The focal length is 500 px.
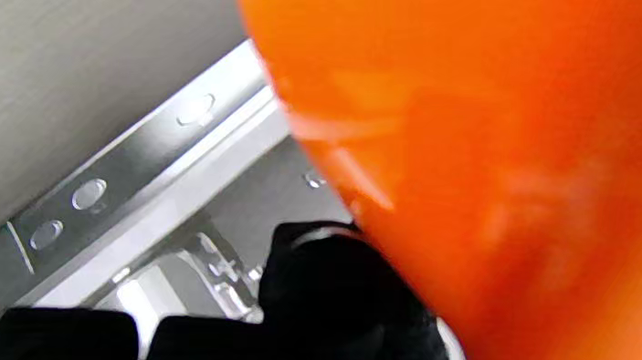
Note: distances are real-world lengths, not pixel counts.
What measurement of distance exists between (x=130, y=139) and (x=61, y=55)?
8.5cm

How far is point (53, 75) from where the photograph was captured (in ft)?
0.95

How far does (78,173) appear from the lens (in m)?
0.35

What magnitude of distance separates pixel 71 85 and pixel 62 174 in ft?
0.26

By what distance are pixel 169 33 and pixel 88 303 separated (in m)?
0.19

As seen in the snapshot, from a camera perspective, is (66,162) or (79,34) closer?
(79,34)

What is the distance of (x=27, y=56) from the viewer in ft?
0.88

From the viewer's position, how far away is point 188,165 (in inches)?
13.31

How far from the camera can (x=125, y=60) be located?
1.057ft

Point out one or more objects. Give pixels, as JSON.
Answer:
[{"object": "orange bowl", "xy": [540, 139]}]

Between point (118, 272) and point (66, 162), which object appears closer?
point (118, 272)

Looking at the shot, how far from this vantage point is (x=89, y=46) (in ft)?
0.97

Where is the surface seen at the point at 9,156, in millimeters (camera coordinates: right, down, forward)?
(-204, -16, 306)

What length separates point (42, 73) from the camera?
0.28m

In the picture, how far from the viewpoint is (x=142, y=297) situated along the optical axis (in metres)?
0.29

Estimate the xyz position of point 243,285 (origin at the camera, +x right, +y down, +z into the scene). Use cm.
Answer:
(-4.6, 6.3, 28.7)
